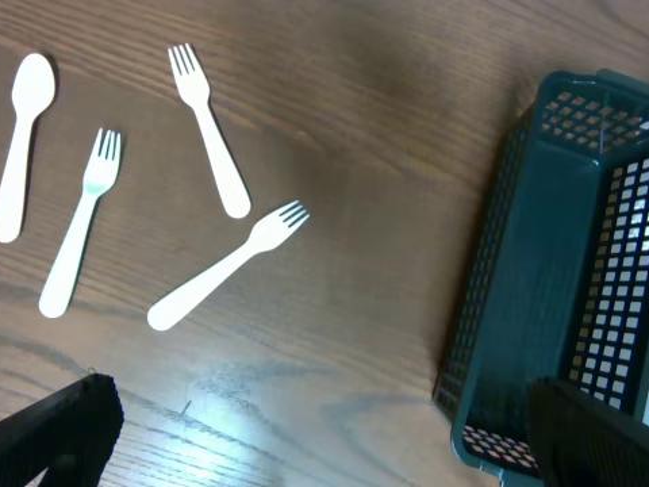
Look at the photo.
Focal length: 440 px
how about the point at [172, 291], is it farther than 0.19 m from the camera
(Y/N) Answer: Y
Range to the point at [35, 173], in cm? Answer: roughly 36.7 cm
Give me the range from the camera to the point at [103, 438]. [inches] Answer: roughly 3.6 in
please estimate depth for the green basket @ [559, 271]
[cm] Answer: roughly 40.1 cm
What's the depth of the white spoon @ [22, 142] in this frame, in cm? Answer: roughly 36.6 cm
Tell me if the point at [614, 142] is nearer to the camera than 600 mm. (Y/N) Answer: Y
